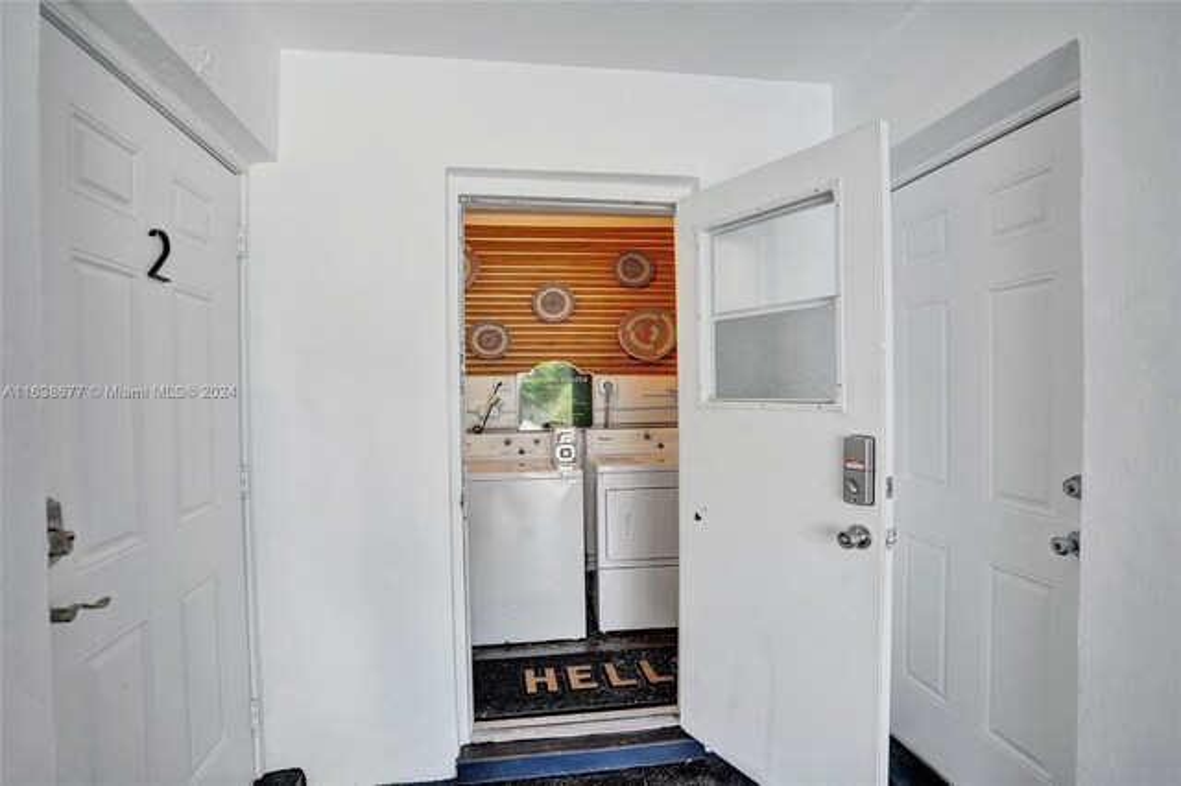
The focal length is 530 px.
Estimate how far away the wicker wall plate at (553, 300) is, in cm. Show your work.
Edges: (531, 303), (574, 303)
True size ≈ 29.9 cm
Apparent size = 574 − 531 = 43 px
Distance from the camera = focal length × true size ÷ apparent size = 530 × 29.9 ÷ 43 = 368.5 cm
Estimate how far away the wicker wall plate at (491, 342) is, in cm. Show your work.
Edges: (466, 339), (510, 339)
True size ≈ 30.2 cm
Apparent size = 510 − 466 = 44 px
Distance from the camera = focal length × true size ÷ apparent size = 530 × 30.2 ÷ 44 = 363.8 cm
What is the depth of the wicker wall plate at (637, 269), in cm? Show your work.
Edges: (613, 269), (656, 269)
True size ≈ 30.0 cm
Apparent size = 656 − 613 = 43 px
Distance from the camera = focal length × true size ÷ apparent size = 530 × 30.0 ÷ 43 = 369.8 cm
